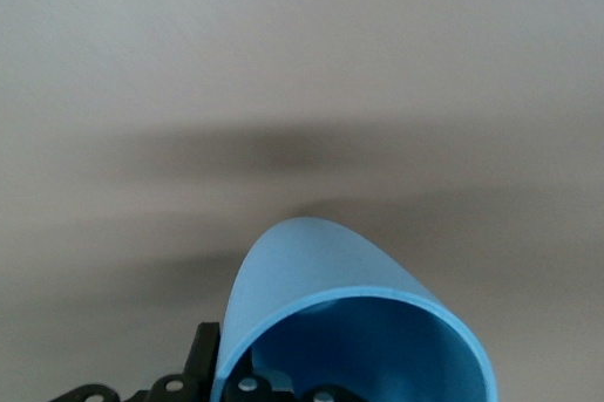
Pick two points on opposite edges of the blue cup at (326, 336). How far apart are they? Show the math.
Actual size ≈ 7.2 cm
Edge pixels: (222, 336), (474, 336)
Apparent size = 474 - 222 = 252 px
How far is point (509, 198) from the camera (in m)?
0.281
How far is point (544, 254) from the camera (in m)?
0.291
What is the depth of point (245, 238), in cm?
27.6
